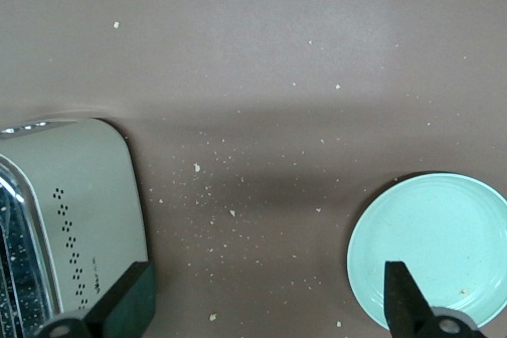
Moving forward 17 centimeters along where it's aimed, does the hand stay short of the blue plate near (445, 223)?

Yes.

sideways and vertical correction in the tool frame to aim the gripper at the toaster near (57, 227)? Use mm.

166 millimeters left and 27 millimeters down.

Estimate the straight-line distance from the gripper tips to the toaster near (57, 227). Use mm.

Around 206 millimeters.

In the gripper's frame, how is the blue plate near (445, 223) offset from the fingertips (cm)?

18.3 centimeters right, 7.9 centimeters down and 27.7 centimeters forward.

